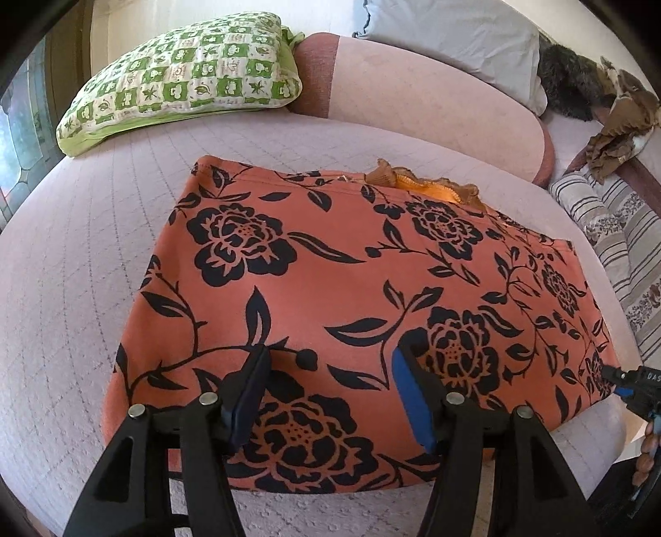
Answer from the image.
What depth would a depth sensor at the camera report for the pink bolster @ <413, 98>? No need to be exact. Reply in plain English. The depth of the pink bolster @ <413, 98> is 41cm.
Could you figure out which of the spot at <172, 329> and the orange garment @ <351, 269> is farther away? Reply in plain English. When the spot at <172, 329> and the orange garment @ <351, 269> are compared by camera distance, the farther is the orange garment @ <351, 269>.
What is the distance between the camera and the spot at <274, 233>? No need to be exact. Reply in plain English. In this image, the depth of the spot at <274, 233> is roughly 16cm.
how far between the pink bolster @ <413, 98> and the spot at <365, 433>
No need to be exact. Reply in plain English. The segment joining the pink bolster @ <413, 98> and the spot at <365, 433> has a length of 58cm.
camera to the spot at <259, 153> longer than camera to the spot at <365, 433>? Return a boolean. True
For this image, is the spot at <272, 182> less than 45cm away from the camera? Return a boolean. True
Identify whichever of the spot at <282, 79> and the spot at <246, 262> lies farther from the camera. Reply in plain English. Of the pair the spot at <282, 79> and the spot at <246, 262>, the one farther out is the spot at <282, 79>.
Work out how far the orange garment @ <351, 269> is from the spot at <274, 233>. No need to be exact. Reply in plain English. distance from the orange garment @ <351, 269> to the spot at <274, 233> is roughly 5cm
